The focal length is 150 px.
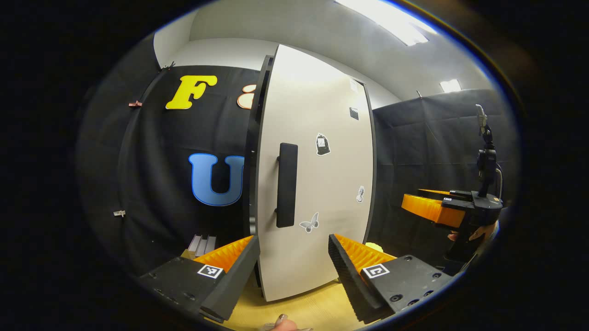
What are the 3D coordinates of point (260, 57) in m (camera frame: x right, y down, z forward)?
(-0.270, -1.063, 0.896)

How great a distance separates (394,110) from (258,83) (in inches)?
56.76

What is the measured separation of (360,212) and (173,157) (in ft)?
2.916

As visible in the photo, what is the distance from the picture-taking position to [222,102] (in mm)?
737

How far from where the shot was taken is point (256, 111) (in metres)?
0.319

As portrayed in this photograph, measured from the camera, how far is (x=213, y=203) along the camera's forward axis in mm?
678

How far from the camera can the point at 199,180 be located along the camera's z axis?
658 millimetres

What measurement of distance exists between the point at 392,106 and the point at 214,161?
5.424 ft

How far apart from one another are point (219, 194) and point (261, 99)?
1.948 ft

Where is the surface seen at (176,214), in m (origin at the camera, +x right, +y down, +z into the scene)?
(-0.640, 0.293, 0.583)

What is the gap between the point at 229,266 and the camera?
0.077 meters

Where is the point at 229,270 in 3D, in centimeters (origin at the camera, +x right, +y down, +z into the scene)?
(-4.3, 8.0, 7.0)

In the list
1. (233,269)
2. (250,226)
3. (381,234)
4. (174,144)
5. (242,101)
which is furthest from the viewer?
(381,234)

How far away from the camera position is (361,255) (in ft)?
0.294

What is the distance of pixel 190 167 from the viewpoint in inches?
25.34

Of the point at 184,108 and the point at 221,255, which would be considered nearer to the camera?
the point at 221,255

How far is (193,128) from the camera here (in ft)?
2.164

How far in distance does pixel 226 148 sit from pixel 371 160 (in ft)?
2.255

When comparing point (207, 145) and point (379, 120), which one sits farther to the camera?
point (379, 120)

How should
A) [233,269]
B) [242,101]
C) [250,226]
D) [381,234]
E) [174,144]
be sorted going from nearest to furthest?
1. [233,269]
2. [250,226]
3. [174,144]
4. [242,101]
5. [381,234]

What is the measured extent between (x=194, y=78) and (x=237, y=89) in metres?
0.346

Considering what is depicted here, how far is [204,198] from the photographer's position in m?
0.661

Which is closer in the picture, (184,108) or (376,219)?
(184,108)
